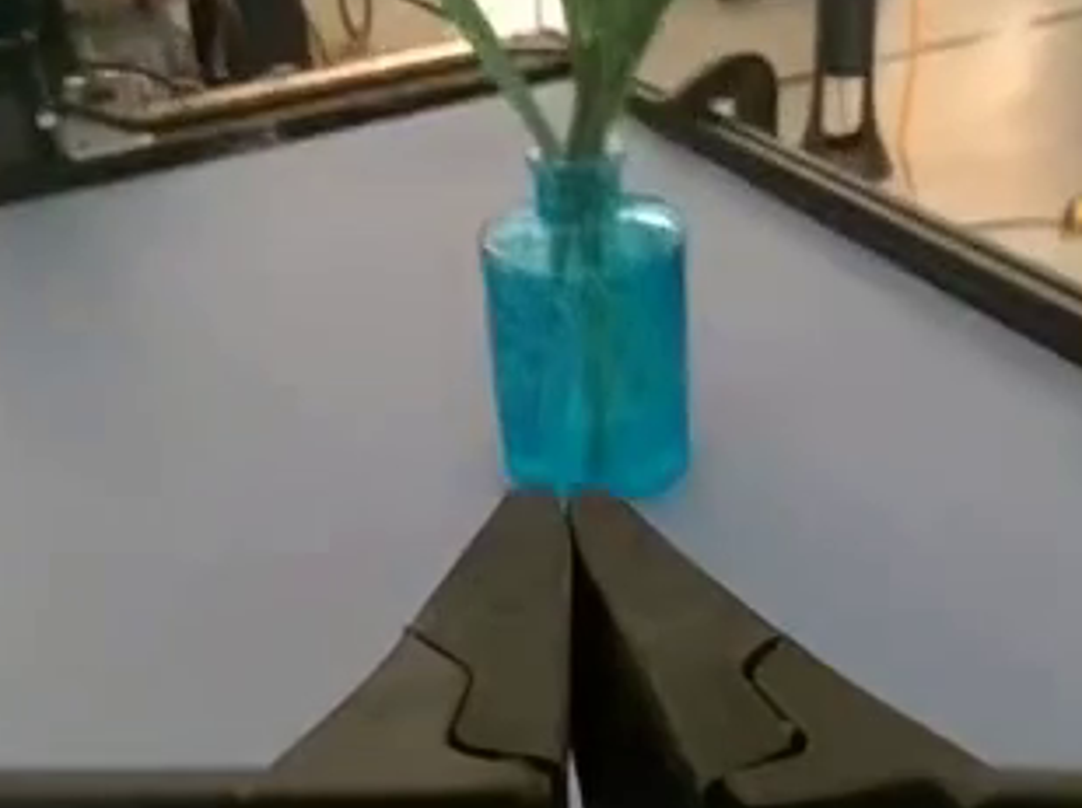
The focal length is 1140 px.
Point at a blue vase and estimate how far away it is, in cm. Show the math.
Pixel: (576, 253)
Edge pixels: (493, 328), (686, 324)
Apparent size = sqrt((686 - 493)^2 + (328 - 324)^2) = 193 px
True size ≈ 6.1 cm
Distance = focal length * true size / apparent size = 1140 * 6.1 / 193 = 36.0 cm
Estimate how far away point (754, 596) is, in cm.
32.8
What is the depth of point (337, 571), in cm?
35.7
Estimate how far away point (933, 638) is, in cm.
30.5
